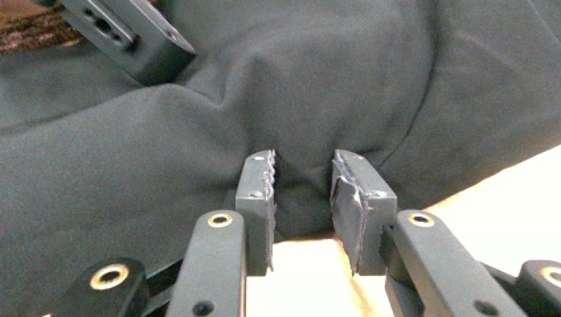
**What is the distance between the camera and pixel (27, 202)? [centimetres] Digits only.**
9.9

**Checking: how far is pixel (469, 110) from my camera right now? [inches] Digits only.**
4.4

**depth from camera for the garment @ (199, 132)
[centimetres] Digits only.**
10.0

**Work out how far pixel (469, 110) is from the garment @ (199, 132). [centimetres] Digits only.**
10.3

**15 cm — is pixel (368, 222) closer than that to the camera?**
Yep

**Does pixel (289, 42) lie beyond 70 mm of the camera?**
Yep

